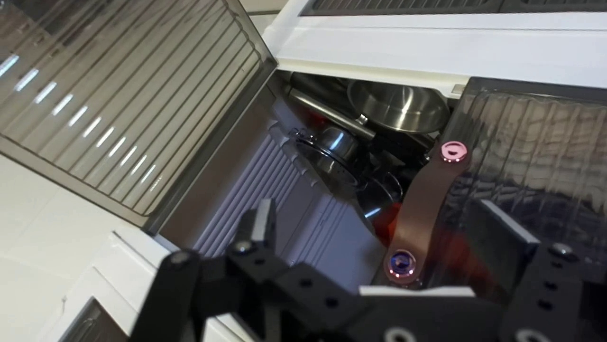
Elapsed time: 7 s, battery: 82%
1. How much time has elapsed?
7 s
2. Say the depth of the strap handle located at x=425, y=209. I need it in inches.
7.8 inches
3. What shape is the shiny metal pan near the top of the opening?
Round
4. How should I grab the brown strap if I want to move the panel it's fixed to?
Grip the strap around its middle, between the two metal fasteners, and pull gently.
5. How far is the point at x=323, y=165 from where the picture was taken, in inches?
19.0 inches
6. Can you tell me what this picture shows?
A black gripper is in front of an open storage unit with ribbed translucent panels, a brown strap handle, and metal cookware inside.
